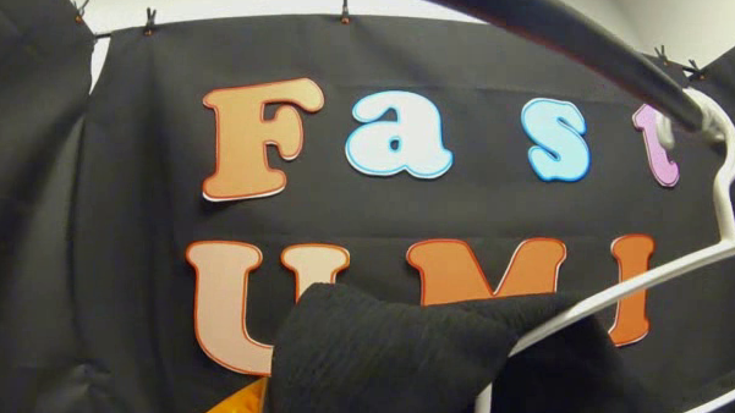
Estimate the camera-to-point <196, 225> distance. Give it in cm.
74.2
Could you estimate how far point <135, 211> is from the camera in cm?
77.2
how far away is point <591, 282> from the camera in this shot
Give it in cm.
74.3
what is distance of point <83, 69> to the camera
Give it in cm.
79.0
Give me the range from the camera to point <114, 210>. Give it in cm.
74.9
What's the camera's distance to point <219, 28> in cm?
94.6
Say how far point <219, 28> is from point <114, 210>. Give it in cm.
64.8
